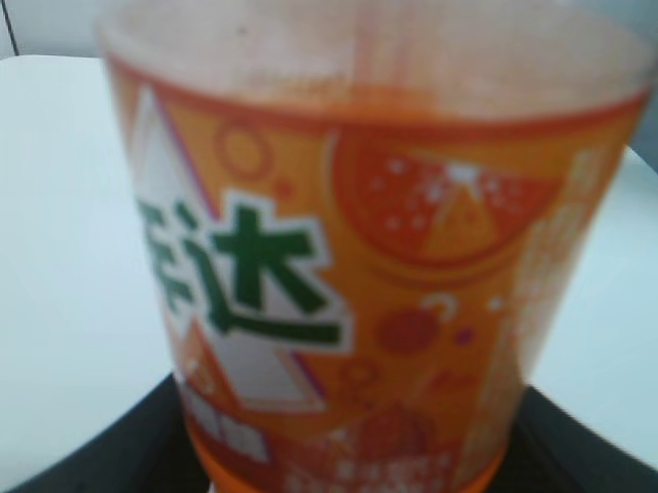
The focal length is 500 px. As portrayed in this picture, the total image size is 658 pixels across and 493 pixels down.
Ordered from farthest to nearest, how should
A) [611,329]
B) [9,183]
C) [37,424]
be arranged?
[9,183], [611,329], [37,424]

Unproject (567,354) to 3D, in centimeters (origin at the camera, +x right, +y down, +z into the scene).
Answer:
(9.8, 5.1, 21.0)

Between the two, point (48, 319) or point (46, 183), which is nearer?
point (48, 319)

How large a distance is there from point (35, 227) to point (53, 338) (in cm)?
8.4

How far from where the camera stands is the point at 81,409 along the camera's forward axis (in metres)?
0.18

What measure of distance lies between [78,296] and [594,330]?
226mm

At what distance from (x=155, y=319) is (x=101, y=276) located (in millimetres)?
41

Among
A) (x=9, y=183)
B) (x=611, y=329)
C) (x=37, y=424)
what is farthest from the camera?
(x=9, y=183)

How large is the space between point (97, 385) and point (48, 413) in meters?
0.02

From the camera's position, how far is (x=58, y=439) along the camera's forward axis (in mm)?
170

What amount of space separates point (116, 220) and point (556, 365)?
223 millimetres

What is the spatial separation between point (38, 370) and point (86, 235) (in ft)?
0.28

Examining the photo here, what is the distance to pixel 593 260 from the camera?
0.858ft

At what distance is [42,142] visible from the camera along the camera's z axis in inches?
13.21

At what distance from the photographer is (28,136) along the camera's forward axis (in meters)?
0.34

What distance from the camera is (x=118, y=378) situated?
18.9 cm

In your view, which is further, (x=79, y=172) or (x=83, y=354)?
(x=79, y=172)

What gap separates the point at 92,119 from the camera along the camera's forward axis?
1.205ft

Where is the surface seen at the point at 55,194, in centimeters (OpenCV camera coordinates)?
(-15.5, -2.0, 28.8)

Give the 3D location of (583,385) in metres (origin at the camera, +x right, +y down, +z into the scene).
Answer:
(0.098, 0.060, 0.196)

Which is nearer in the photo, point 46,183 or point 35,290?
point 35,290

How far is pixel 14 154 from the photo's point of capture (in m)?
0.32

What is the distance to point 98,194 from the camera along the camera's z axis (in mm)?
289
